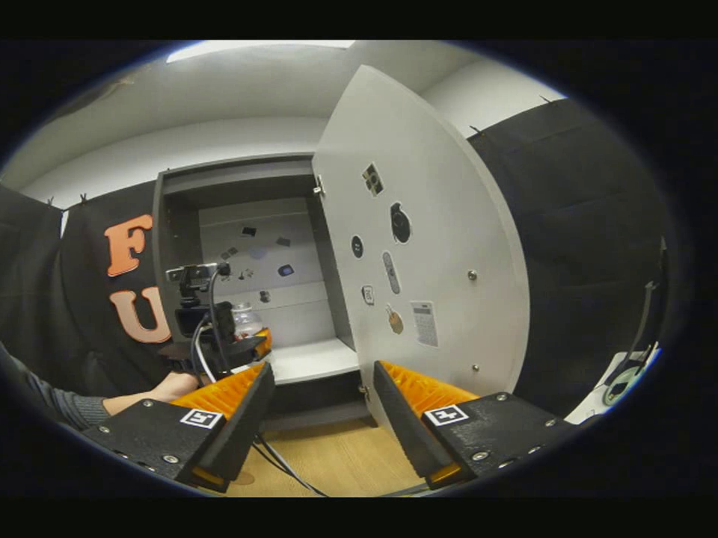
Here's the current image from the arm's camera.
Input: Q: distance between pixel (449, 338) and pixel (350, 311)? Measure in cm. Roughly is fine.
Output: 31
Input: How far off is pixel (280, 161) from whoever took this picture? Measure in cm. Roughly is fine.
Output: 51
Input: Could you check which is nearer to the camera, pixel (217, 220) or pixel (496, 179)?
Output: pixel (217, 220)
Input: Pixel (350, 311) and pixel (258, 245): which is further from the camera?
Output: pixel (258, 245)
Input: For this image, determine the depth of pixel (449, 338). Measure in cm. Roughly is fine.
Output: 22
Input: How far does pixel (280, 161) sit from pixel (496, 179)? Measure in cm. Roughly is fine.
Output: 102
Input: How far into the scene is pixel (129, 289), counting from the camera? Measure in cm. Roughly is fine.
Output: 66
